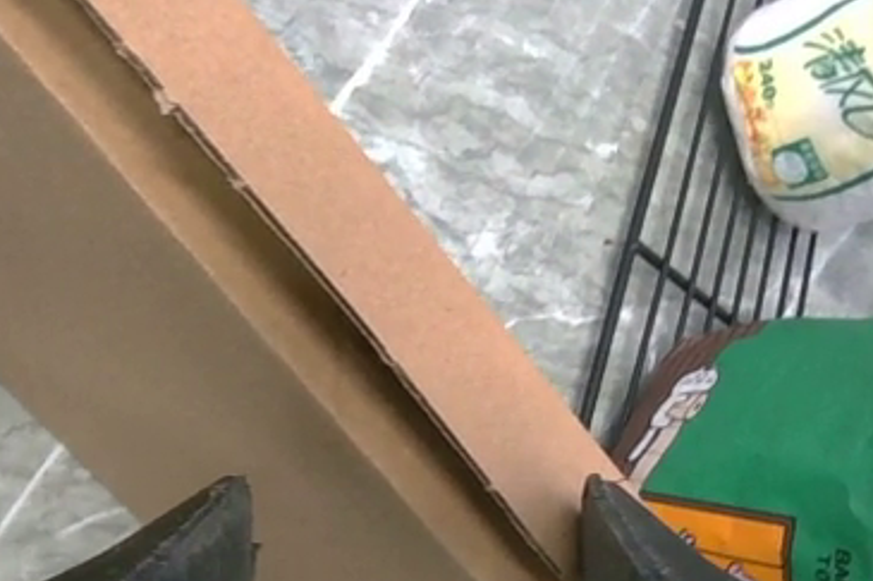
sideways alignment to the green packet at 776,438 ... Right by 3.9 in.
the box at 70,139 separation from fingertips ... 2.9 in.
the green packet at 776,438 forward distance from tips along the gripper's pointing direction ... 3.1 in.
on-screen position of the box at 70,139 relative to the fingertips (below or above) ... Above.
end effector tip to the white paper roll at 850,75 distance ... 11.0 in.
